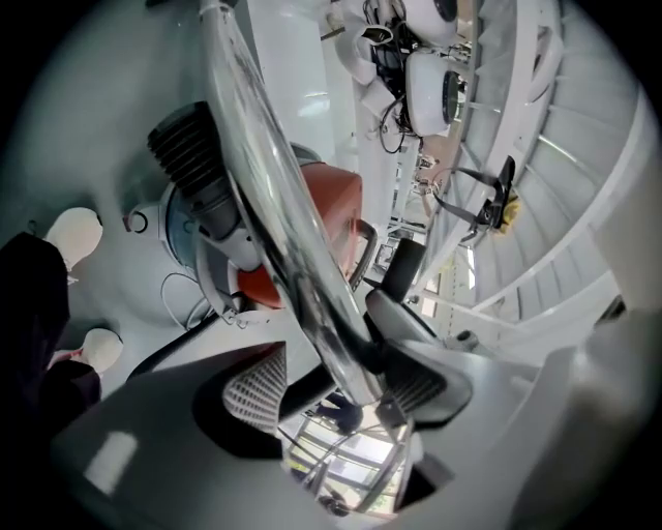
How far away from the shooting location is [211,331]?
0.46 meters

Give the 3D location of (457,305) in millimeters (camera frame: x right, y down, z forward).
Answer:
(810, 271, 851)

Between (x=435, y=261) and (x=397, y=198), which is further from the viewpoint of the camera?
(x=397, y=198)

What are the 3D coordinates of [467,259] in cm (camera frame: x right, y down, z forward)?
(108.2, -4.5, 104.7)

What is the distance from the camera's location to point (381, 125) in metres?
0.36

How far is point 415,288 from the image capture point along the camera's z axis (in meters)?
0.92

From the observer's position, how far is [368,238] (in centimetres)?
23.1

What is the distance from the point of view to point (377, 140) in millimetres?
408

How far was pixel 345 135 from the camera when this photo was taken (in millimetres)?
1034

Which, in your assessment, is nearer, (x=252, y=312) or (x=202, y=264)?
(x=202, y=264)

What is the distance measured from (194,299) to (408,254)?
60.0 centimetres

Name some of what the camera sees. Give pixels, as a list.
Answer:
- black ribbed hose (192, 165)
- wand (279, 198)

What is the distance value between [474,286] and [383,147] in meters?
1.06

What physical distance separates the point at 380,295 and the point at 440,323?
15.649ft

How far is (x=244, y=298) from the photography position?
0.17 metres

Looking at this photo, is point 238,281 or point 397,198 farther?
point 397,198

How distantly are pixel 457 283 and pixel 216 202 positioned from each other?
17.208 feet

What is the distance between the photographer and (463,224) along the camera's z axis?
0.45m
